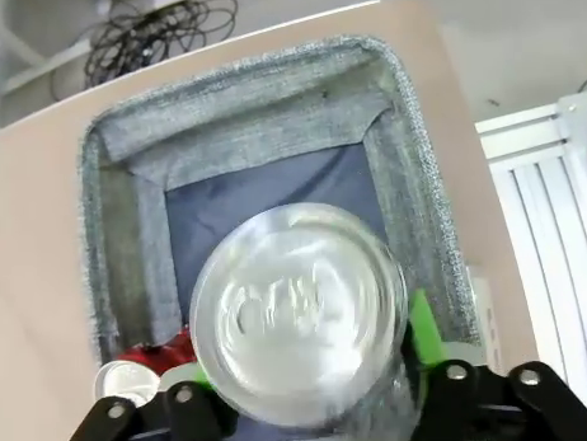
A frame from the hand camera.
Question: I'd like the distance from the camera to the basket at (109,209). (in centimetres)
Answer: Close to 30.6 centimeters.

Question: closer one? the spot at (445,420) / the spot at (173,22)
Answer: The nearer one is the spot at (445,420).

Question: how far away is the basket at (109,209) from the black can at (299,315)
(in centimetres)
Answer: I get 24.2 centimeters.

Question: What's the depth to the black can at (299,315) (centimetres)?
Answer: Looks like 10.4 centimeters.

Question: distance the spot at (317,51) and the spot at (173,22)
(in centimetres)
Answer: The distance is about 126.8 centimeters.

